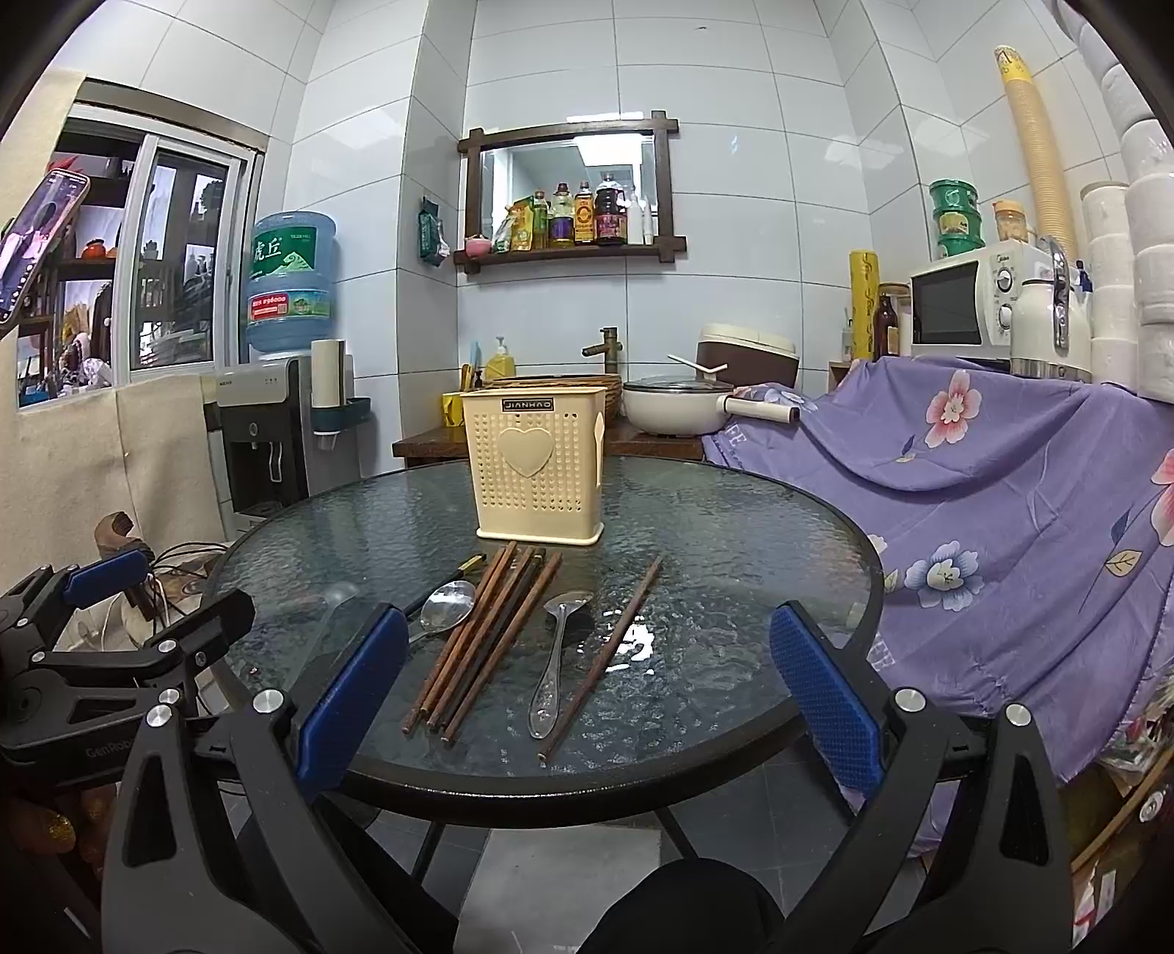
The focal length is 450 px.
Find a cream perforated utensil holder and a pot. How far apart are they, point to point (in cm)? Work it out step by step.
Cream perforated utensil holder: pixel (536, 442), depth ≈ 43.7 cm
Pot: pixel (670, 405), depth ≈ 101.3 cm
Gap in the image plane ≈ 27.1 cm
Depth gap = 101.3 − 43.7 = 57.6 cm
Straight-line distance = √(gap in the image plane² + depth gap²) = √(27.1² + 57.6²) = 63.7 cm
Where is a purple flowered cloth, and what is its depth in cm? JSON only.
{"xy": [907, 445], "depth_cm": 75.5}
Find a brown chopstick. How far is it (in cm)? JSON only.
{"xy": [605, 657], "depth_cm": 27.4}
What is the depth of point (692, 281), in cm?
134.7
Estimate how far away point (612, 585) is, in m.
0.38
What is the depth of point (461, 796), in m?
0.16
